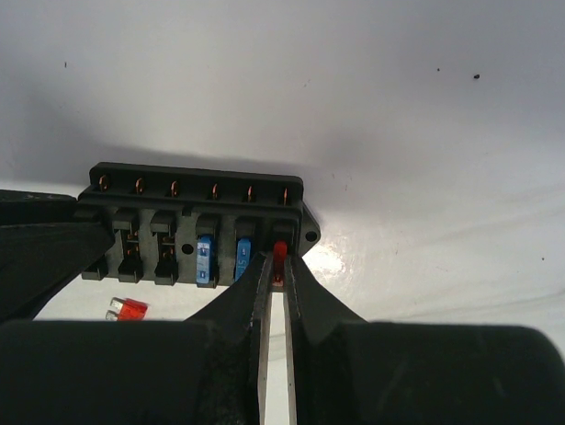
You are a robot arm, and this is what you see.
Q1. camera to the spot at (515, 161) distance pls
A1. 16 cm

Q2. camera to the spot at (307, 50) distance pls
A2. 14 cm

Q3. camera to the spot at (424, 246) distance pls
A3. 18 cm

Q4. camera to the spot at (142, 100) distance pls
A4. 15 cm

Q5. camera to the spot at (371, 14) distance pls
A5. 14 cm

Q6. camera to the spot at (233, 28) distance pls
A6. 14 cm

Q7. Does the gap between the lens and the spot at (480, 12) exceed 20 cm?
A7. No

